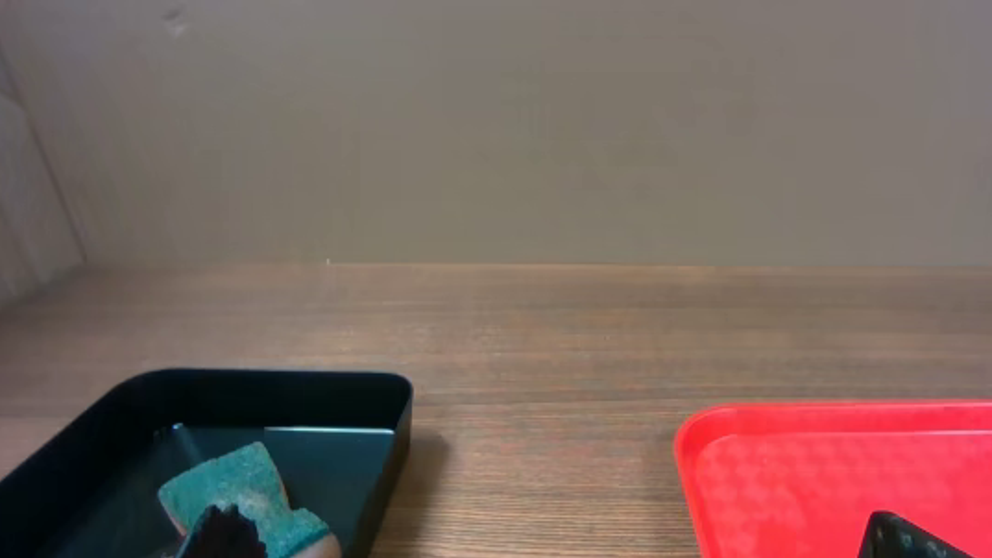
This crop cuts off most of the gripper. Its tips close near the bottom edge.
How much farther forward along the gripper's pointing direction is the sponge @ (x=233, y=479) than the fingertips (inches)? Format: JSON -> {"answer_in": 6.6}
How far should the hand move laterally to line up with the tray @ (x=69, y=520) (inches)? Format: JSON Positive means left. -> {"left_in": 10.4}
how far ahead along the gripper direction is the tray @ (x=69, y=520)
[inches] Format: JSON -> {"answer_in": 6.7}
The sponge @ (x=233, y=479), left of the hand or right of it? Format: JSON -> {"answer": "left"}
